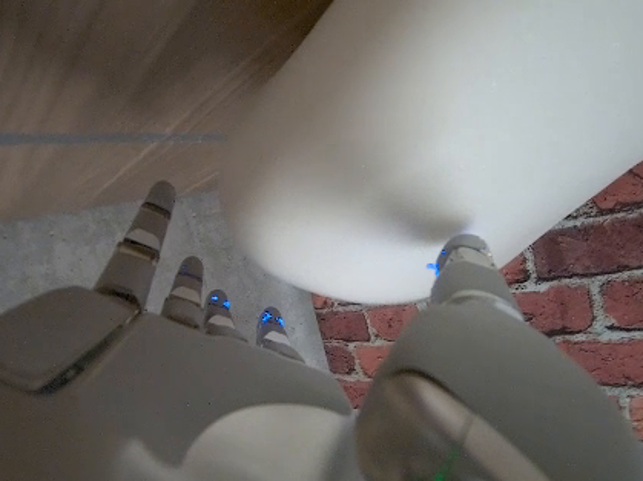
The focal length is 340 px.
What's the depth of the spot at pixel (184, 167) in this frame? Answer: around 15.5 inches
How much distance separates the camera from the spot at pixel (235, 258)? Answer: around 24.3 inches
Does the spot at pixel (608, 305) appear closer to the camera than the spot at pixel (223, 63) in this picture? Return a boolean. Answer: false
